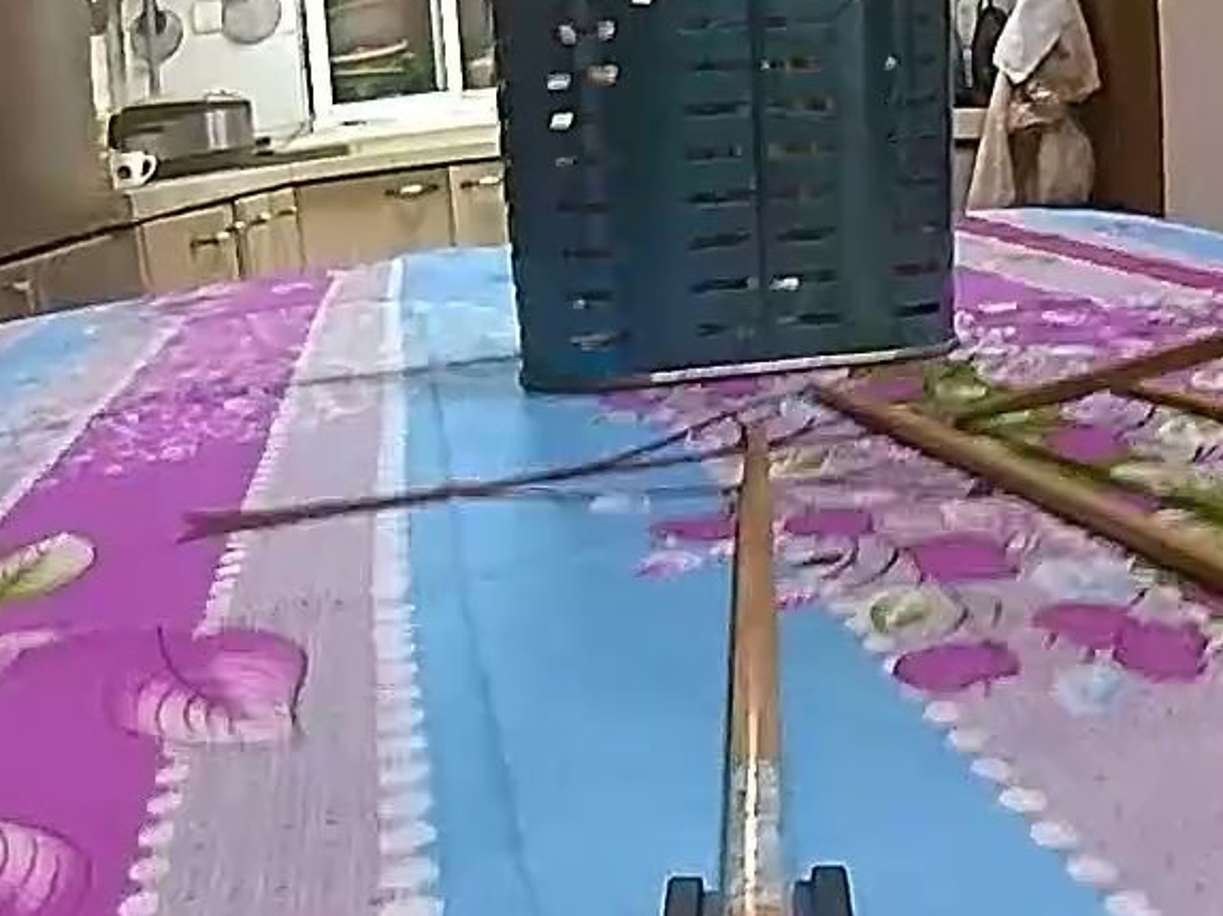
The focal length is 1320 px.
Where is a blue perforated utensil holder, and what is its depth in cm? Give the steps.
Location: (734, 101)
Edge pixels: (506, 168), (950, 136)
Apparent size = √((950 − 506)² + (168 − 136)²) = 445 px
True size ≈ 14.0 cm
Distance = focal length × true size / apparent size = 1320 × 14.0 / 445 = 41.5 cm
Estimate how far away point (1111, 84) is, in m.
1.632
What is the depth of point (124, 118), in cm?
275.3
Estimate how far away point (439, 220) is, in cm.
315.9
